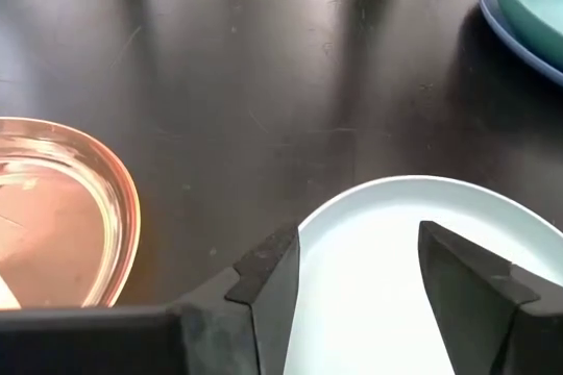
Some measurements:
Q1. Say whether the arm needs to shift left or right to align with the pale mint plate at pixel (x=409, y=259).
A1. Right!

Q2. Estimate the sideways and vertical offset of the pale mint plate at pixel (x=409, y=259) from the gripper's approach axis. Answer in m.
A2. It's 0.035 m right and 0.045 m down.

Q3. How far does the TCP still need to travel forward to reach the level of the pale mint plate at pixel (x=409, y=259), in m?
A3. Roughly 0.062 m ahead of the tips.

